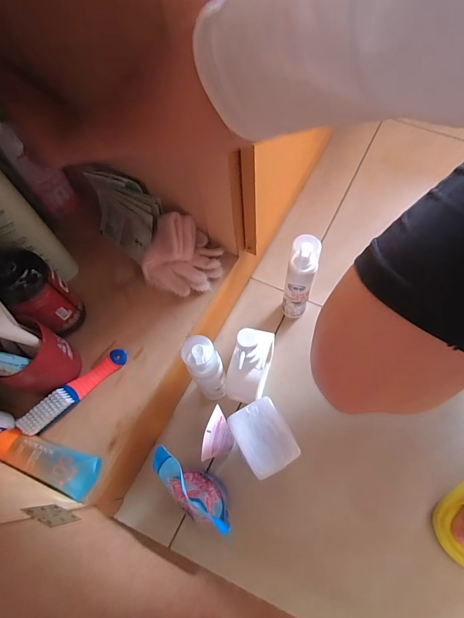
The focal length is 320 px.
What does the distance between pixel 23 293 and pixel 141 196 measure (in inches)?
9.29

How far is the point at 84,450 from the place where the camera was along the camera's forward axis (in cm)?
42.6

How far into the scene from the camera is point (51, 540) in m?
0.276

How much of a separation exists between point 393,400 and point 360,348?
6.9 centimetres

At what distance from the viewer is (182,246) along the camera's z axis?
51.9 cm

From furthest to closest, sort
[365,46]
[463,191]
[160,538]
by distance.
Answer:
1. [160,538]
2. [463,191]
3. [365,46]

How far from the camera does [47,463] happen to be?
405 mm

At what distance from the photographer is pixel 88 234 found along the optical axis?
1.939 feet

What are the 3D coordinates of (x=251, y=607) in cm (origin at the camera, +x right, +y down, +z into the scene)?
(2.0, 30.6, 30.3)

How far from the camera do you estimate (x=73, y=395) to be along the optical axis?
0.447 m

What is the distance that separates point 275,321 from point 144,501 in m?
0.385

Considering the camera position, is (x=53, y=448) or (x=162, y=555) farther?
(x=53, y=448)

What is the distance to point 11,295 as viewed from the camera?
1.297 ft

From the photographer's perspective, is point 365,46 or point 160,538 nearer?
point 365,46

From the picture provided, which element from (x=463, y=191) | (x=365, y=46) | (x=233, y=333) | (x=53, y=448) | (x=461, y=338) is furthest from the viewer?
(x=233, y=333)

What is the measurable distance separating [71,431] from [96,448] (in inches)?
1.72

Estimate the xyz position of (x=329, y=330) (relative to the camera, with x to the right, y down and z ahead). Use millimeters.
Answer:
(117, 28, 376)

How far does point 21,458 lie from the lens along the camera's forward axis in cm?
40.6

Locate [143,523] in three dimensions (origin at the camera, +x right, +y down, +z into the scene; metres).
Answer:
(-0.136, 0.333, 0.483)

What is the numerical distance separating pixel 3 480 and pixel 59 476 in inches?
2.31

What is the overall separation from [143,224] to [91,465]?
35.2cm

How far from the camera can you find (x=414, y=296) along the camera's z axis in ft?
1.029

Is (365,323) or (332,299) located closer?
(365,323)
